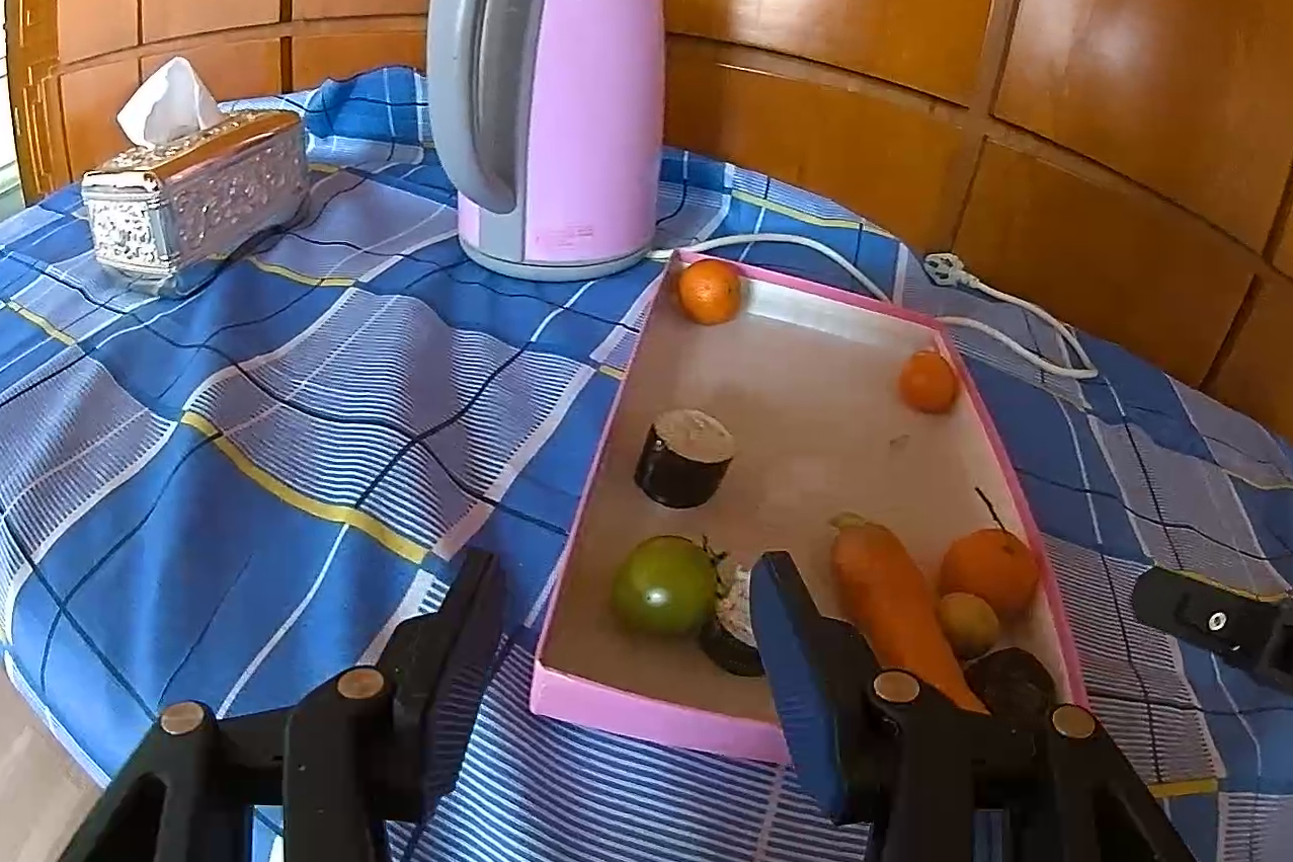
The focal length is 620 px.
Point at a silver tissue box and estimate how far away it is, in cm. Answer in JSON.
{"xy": [189, 202], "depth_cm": 33.7}
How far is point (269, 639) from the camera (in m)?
0.174
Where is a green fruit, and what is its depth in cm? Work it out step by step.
Position in the image: (666, 586)
Edges: (614, 578), (716, 592)
Size in the image = sqrt((716 - 614)^2 + (592 - 578)^2) = 103 px
Actual size: about 3.2 cm
Depth = focal length * actual size / size in the image = 620 * 3.2 / 103 = 19.3 cm
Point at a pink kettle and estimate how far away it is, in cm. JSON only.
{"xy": [551, 100], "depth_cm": 33.4}
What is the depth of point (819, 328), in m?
0.389
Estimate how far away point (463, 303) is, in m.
0.368
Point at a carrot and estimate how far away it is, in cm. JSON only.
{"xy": [894, 607], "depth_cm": 19.1}
